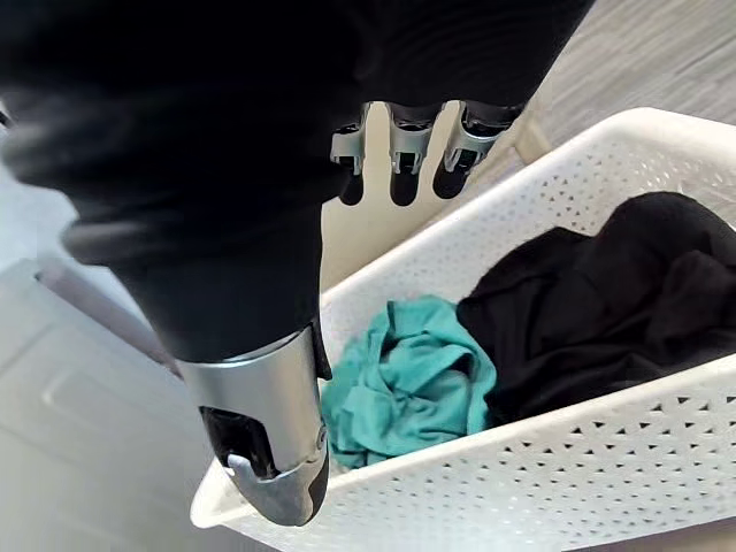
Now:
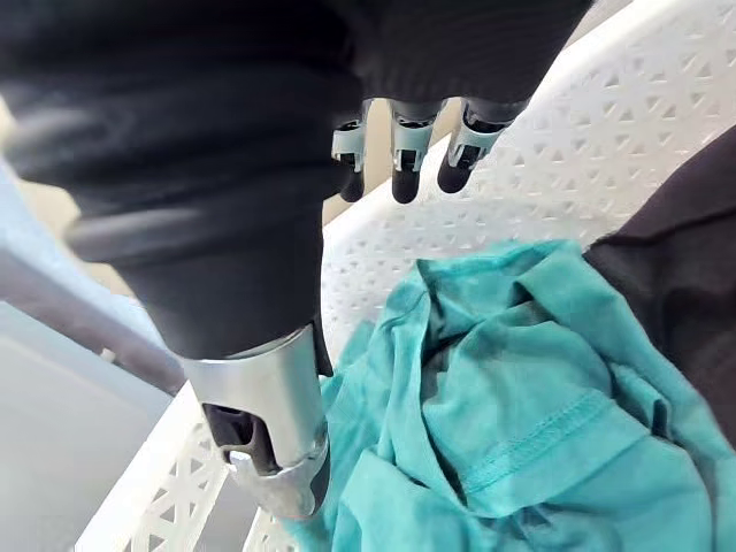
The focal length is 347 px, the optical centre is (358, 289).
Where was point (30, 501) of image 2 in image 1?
[145, 470]
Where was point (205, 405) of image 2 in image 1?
on the gripper
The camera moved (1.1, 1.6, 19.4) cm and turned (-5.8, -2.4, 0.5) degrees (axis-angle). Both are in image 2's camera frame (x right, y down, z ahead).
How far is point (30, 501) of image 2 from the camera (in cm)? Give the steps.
In image 1: (145, 470)
Lens distortion: too large to triangulate
Estimated depth ~ 25.7 cm
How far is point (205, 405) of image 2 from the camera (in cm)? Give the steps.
In image 1: it moves with the camera, so can't triangulate
Estimated depth ~ 6.5 cm
